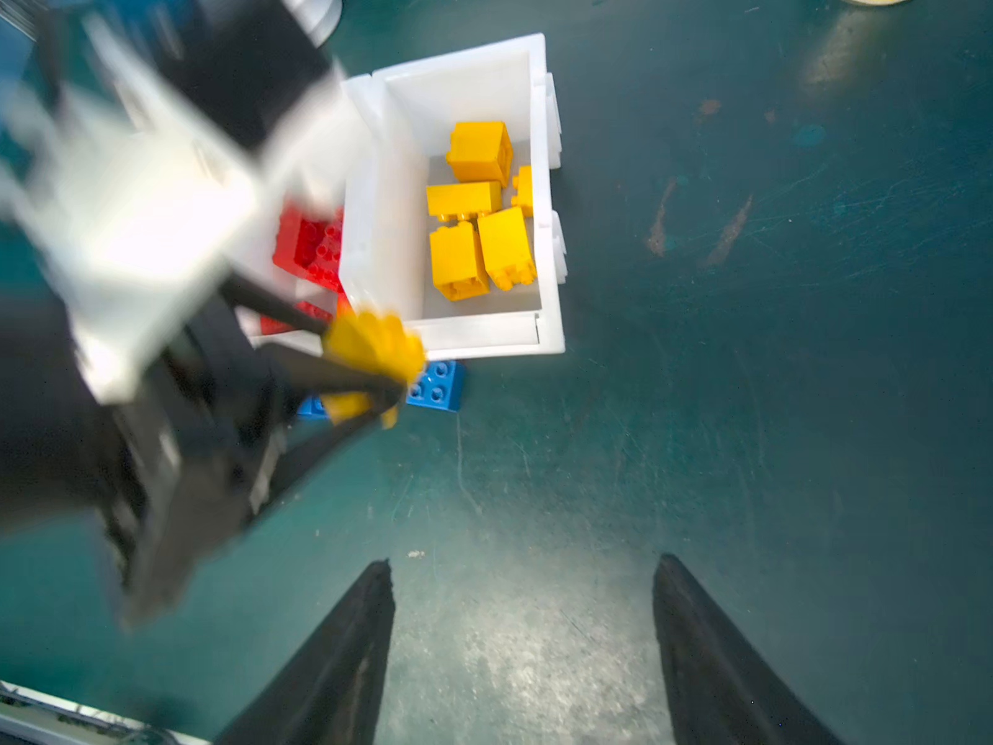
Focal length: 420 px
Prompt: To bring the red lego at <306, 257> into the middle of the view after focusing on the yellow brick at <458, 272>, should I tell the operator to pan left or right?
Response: left

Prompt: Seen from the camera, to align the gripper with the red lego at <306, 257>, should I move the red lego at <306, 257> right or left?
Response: right

